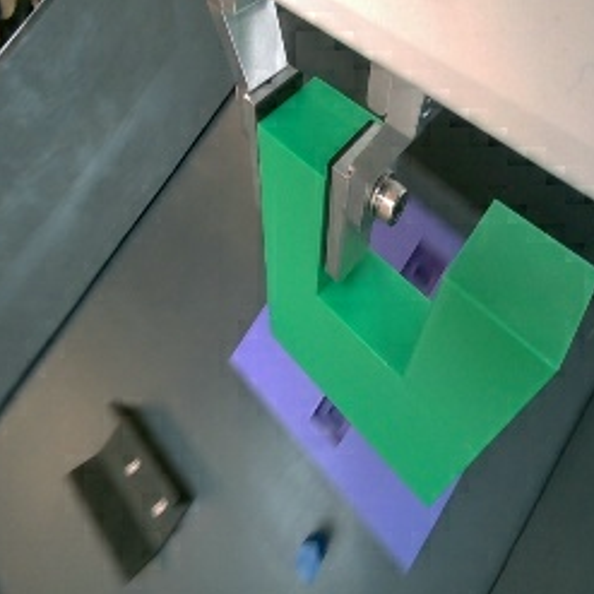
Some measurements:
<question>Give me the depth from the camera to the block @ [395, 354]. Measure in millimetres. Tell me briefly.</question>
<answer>Looks like 137 millimetres.</answer>
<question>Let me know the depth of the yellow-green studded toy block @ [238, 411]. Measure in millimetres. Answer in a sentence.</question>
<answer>I don't see any yellow-green studded toy block in this image.</answer>
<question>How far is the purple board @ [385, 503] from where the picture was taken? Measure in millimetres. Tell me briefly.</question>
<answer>The depth is 350 millimetres.</answer>
